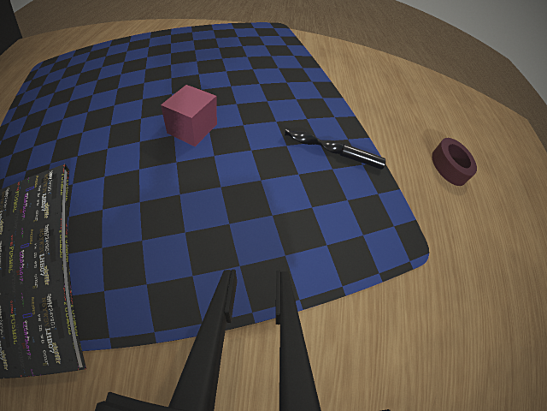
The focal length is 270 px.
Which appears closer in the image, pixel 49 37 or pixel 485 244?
pixel 485 244

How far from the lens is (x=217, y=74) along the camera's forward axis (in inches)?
10.38

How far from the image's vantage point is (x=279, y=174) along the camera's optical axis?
8.10 inches

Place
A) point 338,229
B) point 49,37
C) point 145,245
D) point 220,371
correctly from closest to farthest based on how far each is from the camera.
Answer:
point 220,371
point 145,245
point 338,229
point 49,37

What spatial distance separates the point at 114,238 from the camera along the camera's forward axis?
0.16m

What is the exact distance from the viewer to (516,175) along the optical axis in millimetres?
272

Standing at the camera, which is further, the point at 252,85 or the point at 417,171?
the point at 252,85

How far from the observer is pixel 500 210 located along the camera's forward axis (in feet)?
0.76

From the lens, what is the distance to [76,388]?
10.9 centimetres

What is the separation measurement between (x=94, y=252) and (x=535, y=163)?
0.60m

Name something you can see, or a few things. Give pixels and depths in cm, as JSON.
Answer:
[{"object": "cube", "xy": [190, 114], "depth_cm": 18.4}]

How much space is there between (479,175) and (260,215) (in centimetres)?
26.0

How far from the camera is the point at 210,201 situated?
186 millimetres

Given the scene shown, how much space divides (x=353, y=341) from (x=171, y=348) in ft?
0.37

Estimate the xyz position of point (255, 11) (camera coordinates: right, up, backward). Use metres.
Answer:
(-0.147, 1.625, -1.873)

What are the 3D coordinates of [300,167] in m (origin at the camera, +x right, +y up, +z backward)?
(0.021, 0.030, -0.212)

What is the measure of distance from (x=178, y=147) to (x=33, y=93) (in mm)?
246

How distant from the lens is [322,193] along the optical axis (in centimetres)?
20.2
